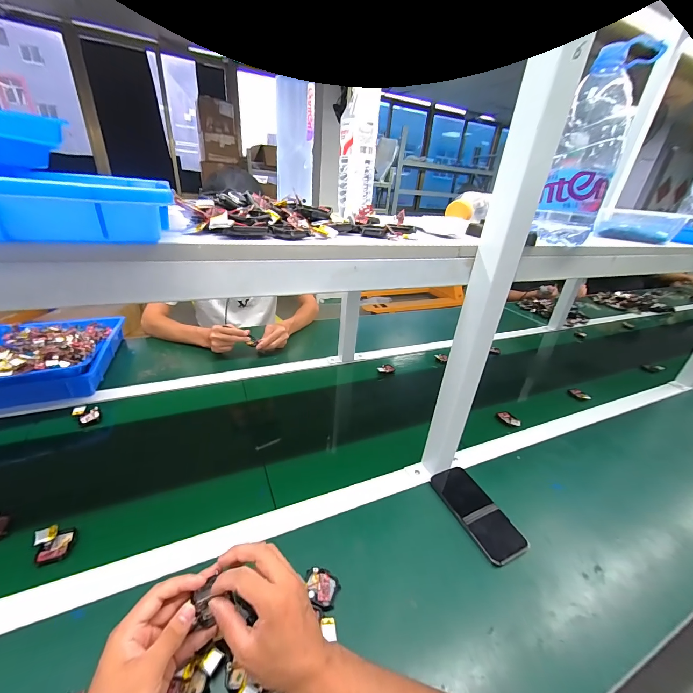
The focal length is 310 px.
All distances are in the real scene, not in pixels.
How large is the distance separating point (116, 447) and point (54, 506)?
0.218 metres

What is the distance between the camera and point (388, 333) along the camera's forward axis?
192.9 centimetres

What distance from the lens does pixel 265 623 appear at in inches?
10.98

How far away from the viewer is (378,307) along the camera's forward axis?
8.836 feet

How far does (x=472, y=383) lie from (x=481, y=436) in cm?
34.0

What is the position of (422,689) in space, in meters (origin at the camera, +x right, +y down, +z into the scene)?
(0.072, 0.325, 0.290)

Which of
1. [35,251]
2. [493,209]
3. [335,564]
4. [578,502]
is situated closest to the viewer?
[35,251]

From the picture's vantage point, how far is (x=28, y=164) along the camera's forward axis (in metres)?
0.370

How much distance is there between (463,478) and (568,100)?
1.794 feet

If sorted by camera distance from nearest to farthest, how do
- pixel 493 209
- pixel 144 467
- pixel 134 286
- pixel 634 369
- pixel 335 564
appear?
1. pixel 134 286
2. pixel 493 209
3. pixel 335 564
4. pixel 634 369
5. pixel 144 467

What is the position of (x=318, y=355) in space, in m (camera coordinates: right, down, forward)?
(-0.105, 0.032, 1.147)

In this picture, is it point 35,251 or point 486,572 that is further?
point 486,572

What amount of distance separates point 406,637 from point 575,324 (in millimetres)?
1252

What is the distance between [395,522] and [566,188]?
1.825 feet

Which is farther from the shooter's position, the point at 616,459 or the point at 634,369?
the point at 634,369

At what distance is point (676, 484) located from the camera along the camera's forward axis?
1.905ft

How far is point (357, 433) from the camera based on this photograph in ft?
3.174

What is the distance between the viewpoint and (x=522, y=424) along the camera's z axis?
27.14 inches

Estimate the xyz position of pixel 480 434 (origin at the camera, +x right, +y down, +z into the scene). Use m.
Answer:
(0.329, 0.215, 0.753)

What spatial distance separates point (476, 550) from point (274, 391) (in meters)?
0.808

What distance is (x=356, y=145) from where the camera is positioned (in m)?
0.529

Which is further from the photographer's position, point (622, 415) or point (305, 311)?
point (305, 311)

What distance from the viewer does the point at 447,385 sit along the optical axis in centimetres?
49.8
